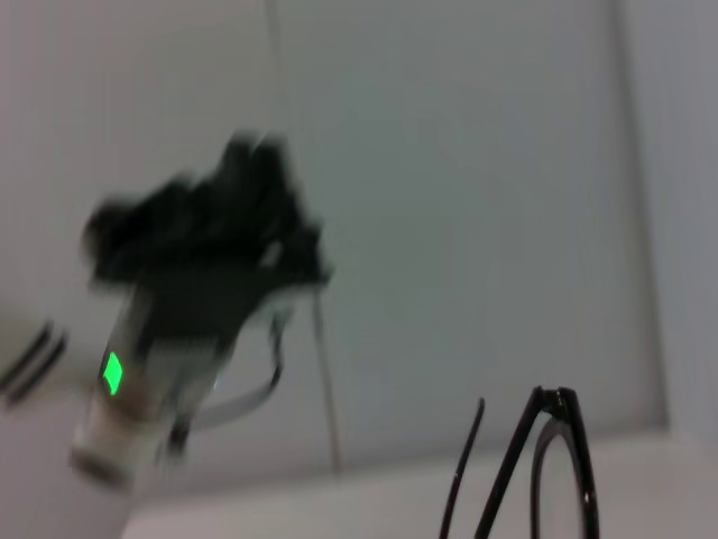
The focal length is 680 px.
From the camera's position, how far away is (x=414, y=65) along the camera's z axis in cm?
74.3

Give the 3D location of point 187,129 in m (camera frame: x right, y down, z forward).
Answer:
(-0.189, -0.150, 0.724)

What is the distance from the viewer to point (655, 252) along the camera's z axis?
0.77 meters

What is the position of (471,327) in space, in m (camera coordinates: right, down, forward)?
(0.119, 0.063, 0.768)

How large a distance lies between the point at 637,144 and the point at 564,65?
120 millimetres

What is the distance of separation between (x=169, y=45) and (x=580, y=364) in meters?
0.58

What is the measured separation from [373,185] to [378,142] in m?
0.05

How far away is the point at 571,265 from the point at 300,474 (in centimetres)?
40.0

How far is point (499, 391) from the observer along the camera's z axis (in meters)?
0.78

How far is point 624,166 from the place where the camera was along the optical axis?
2.502 ft

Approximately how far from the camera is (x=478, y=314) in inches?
30.22

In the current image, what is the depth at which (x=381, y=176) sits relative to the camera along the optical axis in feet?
2.44

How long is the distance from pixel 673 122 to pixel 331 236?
1.228 ft

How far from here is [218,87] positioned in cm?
72.4

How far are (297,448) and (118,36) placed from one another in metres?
0.50

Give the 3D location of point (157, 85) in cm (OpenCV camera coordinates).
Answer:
(-21.9, -19.4, 71.6)

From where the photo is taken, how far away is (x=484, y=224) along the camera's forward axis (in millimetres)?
758

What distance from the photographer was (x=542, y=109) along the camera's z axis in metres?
0.76
